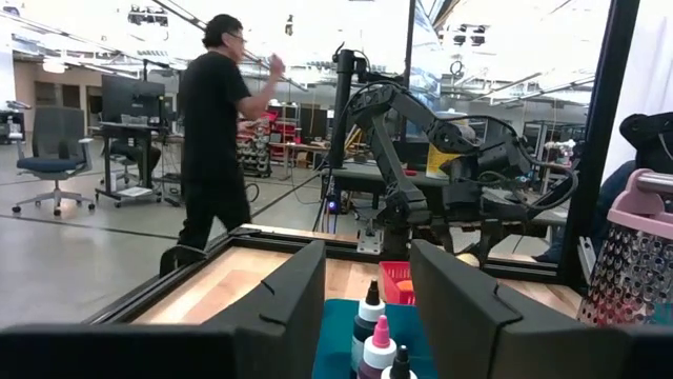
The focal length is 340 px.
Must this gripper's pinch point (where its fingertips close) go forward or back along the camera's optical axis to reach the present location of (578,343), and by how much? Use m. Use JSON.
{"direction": "back", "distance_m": 0.066}

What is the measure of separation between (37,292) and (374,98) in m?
2.44

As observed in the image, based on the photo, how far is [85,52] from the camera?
4.87 m

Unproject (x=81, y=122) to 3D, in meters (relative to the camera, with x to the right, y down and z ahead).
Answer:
(-2.744, -0.744, 3.584)

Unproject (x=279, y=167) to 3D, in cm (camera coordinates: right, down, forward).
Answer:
(-101.3, -41.6, 572.5)

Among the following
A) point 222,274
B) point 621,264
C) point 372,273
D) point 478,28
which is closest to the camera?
point 621,264

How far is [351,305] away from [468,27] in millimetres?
4868

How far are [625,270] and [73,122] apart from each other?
14.836ft

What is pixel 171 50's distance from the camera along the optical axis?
4974mm

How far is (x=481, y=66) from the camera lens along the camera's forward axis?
4469 mm

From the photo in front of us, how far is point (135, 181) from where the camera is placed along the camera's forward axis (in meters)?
4.32

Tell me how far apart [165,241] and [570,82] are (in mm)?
5078

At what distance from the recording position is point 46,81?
478.0cm

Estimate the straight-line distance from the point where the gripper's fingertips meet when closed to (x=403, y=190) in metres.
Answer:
0.60

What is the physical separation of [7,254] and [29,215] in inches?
42.57

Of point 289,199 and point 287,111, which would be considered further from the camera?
point 287,111

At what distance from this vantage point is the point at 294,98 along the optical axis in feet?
16.81

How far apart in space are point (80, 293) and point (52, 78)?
4313 millimetres

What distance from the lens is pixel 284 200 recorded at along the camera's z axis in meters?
4.59

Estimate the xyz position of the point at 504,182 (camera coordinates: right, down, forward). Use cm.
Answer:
(27.9, -1.7, 57.4)

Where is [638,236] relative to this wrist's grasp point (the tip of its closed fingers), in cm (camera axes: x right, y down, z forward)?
(34.5, 3.3, 29.1)

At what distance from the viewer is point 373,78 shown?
4.056ft

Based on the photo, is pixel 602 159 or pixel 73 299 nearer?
pixel 602 159

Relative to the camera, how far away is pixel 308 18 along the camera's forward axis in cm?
473.1

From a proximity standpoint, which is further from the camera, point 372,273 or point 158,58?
point 158,58

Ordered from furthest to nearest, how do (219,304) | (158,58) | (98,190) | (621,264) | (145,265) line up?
(158,58) > (98,190) > (145,265) > (219,304) > (621,264)

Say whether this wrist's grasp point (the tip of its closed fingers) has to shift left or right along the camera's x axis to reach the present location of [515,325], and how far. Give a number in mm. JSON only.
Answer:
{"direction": "right", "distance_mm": 20}
